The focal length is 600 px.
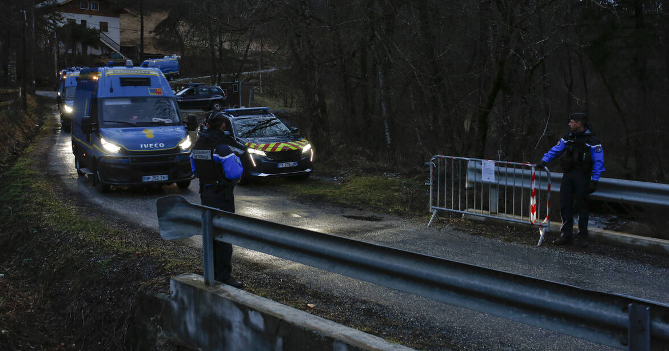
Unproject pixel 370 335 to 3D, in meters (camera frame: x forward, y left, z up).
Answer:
(4.18, -0.25, -1.11)

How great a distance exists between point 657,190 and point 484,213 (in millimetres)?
2584

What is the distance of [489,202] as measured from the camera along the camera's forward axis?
32.2 feet

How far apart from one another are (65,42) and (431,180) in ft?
210

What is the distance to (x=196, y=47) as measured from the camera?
23188 millimetres

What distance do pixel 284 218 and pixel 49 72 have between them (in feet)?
204

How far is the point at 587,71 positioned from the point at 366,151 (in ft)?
43.8

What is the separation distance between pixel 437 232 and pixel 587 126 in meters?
2.74

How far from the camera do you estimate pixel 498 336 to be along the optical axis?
5.10 meters

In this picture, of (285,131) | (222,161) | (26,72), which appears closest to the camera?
(222,161)

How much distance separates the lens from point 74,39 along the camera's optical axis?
6730 cm

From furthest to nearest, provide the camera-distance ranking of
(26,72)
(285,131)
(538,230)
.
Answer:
(26,72)
(285,131)
(538,230)

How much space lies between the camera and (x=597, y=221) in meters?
15.2

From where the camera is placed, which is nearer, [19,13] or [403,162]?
[403,162]

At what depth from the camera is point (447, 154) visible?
15.9m

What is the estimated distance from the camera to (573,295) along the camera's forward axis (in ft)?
10.1

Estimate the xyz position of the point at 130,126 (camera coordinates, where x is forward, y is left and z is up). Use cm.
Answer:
(1347, 456, 109)

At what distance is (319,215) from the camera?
36.5 feet

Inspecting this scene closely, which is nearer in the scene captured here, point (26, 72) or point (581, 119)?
point (581, 119)

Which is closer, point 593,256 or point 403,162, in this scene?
point 593,256

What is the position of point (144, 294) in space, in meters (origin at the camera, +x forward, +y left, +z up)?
(5.94, 1.87, -1.17)

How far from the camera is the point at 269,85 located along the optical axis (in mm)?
23740

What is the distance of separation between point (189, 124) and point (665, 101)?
1651cm
